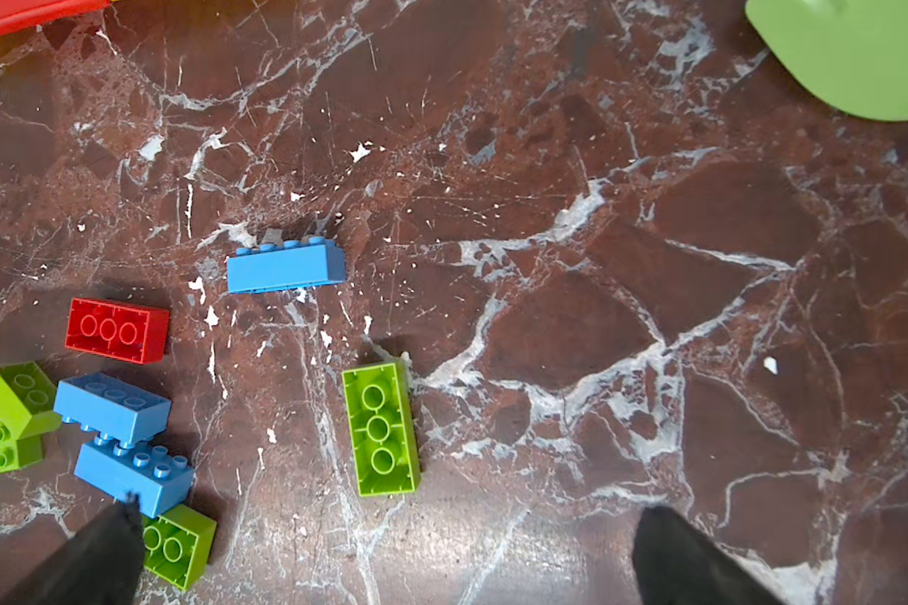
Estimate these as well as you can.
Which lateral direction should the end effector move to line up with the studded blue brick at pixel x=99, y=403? Left.
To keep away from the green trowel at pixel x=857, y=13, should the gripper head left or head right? Left.
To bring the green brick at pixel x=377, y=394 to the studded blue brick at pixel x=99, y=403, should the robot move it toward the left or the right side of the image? Left.
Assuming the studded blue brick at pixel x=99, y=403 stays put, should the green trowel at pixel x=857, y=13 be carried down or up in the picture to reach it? Down.
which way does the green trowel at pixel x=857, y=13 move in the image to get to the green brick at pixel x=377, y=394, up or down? Down.
